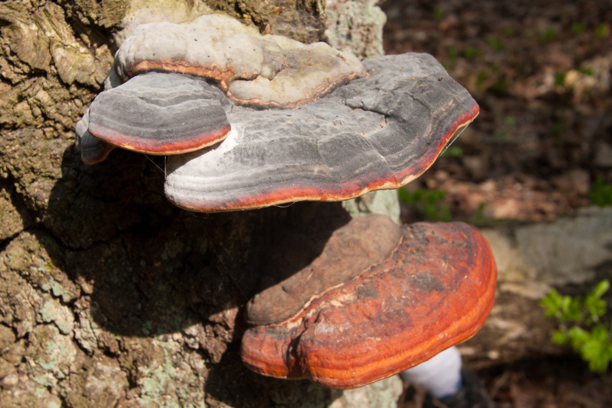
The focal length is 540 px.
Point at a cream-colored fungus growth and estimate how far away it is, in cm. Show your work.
Pixel: (239, 61)
Opposite edges: (123, 43), (366, 75)
Apparent size = √((366 - 123)² + (75 - 43)²) = 245 px
True size ≈ 14.5 cm
Depth = focal length × true size / apparent size = 540 × 14.5 / 245 = 32.0 cm
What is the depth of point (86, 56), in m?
0.363
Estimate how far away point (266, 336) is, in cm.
34.1
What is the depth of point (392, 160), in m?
0.288
